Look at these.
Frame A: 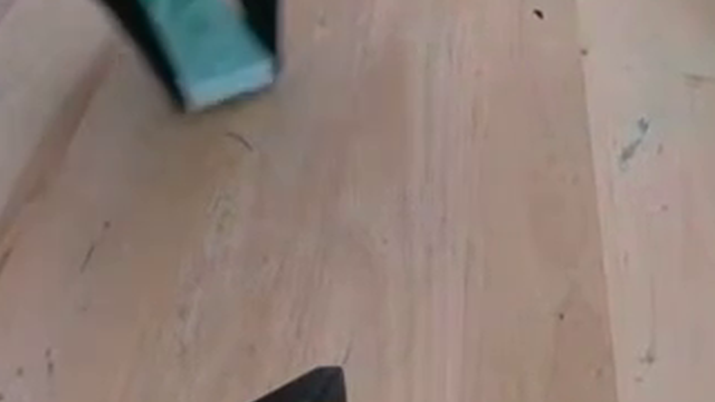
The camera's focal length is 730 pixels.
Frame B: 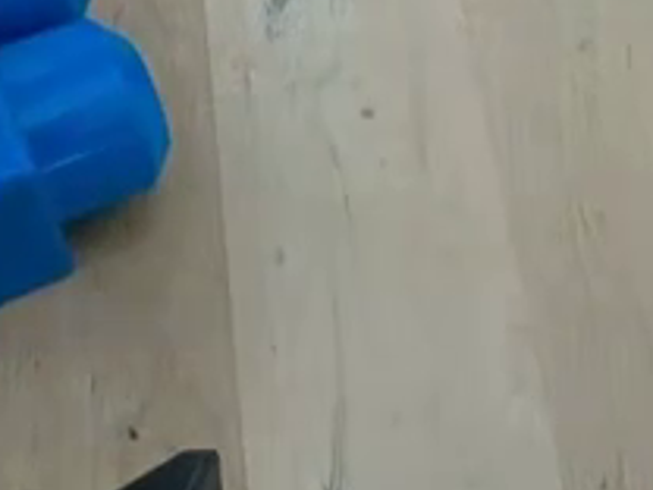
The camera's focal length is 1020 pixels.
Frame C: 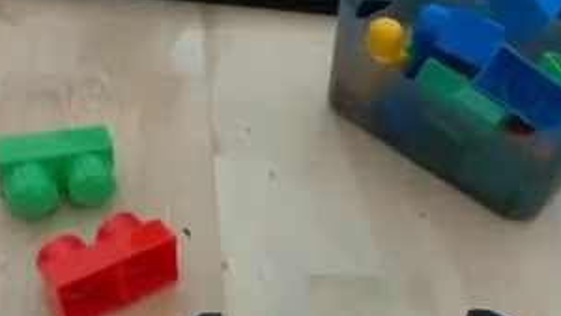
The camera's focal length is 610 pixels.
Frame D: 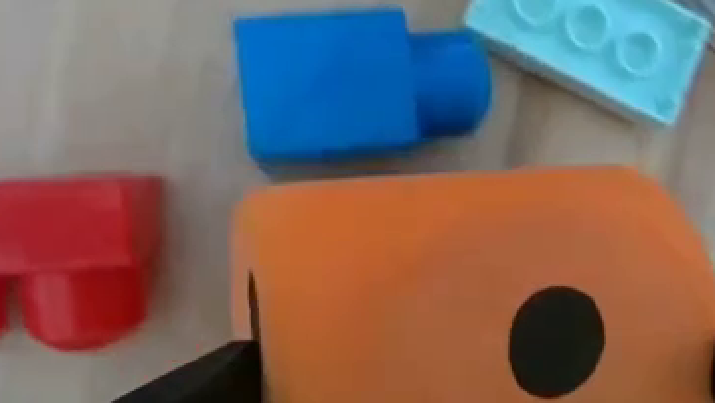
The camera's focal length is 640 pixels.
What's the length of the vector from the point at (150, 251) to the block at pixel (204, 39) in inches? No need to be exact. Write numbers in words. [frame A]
Three inches
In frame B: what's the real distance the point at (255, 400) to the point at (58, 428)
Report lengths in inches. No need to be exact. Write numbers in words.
One inch
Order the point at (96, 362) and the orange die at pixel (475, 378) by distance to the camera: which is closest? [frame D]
The orange die at pixel (475, 378)
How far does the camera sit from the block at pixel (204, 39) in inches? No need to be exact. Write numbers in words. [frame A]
Eleven inches
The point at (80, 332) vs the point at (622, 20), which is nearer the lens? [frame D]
The point at (80, 332)
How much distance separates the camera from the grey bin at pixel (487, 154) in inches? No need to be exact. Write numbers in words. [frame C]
Fifteen inches
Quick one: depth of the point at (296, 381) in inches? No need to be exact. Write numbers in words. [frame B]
Six inches
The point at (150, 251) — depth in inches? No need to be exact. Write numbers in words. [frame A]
Nine inches
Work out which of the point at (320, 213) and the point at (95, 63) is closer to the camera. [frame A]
The point at (320, 213)
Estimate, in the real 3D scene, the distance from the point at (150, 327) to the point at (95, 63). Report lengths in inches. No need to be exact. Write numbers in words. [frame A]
Five inches
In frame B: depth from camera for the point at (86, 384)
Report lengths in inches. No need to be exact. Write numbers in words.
Six inches
